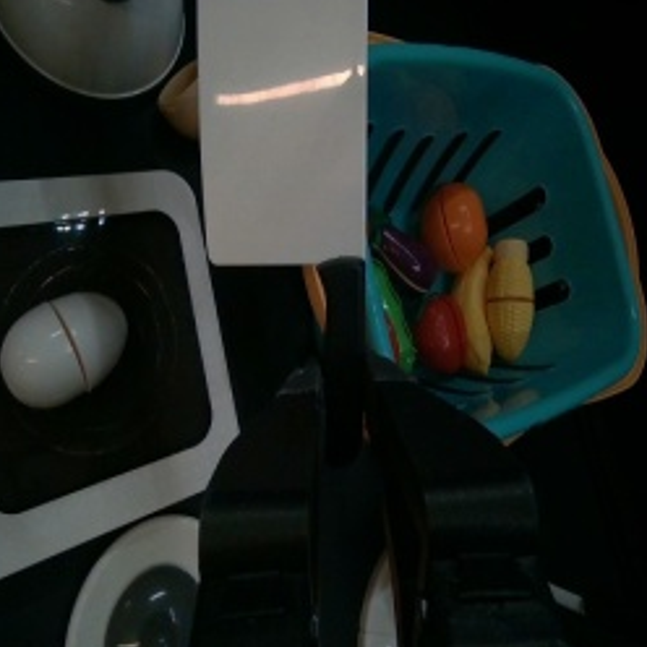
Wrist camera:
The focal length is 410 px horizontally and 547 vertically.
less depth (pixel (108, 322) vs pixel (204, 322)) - pixel (108, 322)
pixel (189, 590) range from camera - 0.240 metres
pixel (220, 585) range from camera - 0.071 metres
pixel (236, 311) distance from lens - 0.286 metres
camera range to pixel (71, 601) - 0.218 metres
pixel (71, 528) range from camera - 0.208 metres
